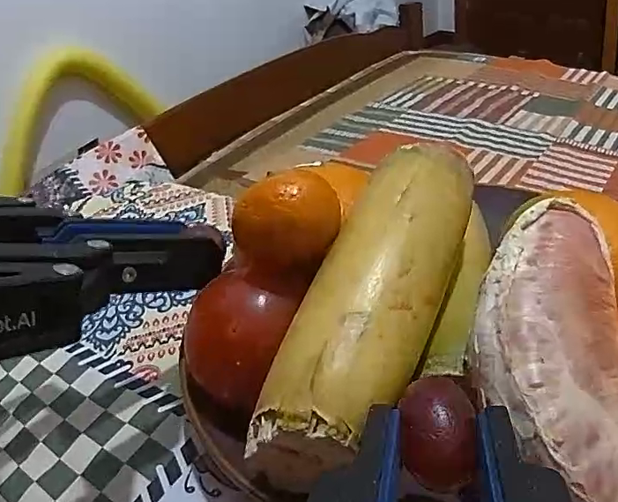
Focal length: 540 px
Query: Quick one: depth of pixel column 193, row 337? Tell me briefly.
Result: Roughly 16.9 centimetres from the viewpoint.
Query: Ranking pixel column 338, row 258 and pixel column 417, row 61 by distance from the camera, which comes out farther? Tell me briefly.
Result: That's pixel column 417, row 61.
Query: Is pixel column 294, row 498 further away from the camera than pixel column 140, row 197?
Result: nope
Query: Compare the depth of pixel column 532, row 57 and pixel column 95, row 355; which is closer to the camera? Tell me briefly.
Result: I'd say pixel column 95, row 355.
